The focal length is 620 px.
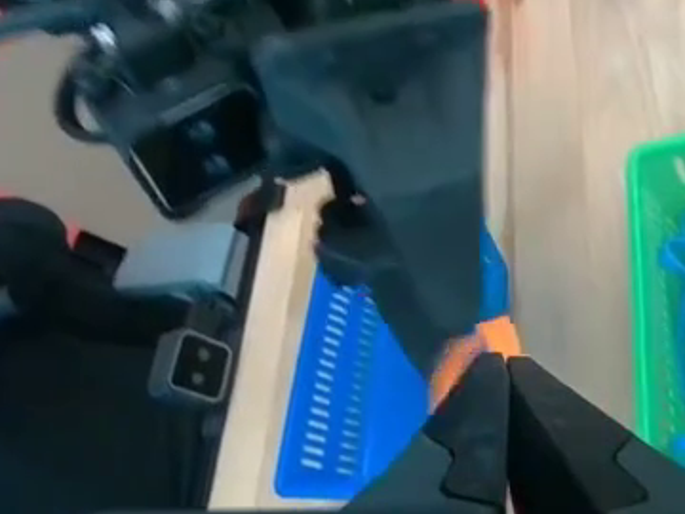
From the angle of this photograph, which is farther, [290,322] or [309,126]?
[290,322]

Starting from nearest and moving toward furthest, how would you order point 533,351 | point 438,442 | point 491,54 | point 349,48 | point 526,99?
point 438,442, point 349,48, point 533,351, point 526,99, point 491,54

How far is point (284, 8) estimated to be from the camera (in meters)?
0.170

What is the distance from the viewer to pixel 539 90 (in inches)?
15.84

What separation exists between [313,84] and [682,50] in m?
0.292

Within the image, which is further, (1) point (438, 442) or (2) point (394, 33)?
(2) point (394, 33)

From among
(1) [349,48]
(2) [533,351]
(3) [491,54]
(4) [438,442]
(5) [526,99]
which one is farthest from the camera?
(3) [491,54]

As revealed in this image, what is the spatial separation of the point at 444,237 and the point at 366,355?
0.240 meters

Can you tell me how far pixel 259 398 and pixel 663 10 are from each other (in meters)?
0.372

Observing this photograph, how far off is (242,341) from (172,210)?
0.284m

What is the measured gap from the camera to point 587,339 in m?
0.304

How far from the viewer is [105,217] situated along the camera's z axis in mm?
2260

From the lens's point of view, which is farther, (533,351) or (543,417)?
(533,351)

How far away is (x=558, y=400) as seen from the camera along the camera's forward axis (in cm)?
8.1

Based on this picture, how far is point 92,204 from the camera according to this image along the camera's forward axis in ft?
7.345

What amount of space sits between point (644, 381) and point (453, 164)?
0.130 metres

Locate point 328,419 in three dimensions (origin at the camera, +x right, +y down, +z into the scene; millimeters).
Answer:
(-7, 92, 355)

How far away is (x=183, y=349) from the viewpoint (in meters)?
0.454

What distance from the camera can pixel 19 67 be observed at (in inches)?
83.88

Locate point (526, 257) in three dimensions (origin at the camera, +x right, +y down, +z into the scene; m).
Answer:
(0.108, 0.000, 0.352)

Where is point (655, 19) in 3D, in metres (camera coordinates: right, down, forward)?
(0.196, -0.150, 0.363)

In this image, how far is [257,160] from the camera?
8.70 inches

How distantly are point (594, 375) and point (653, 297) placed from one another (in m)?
0.065
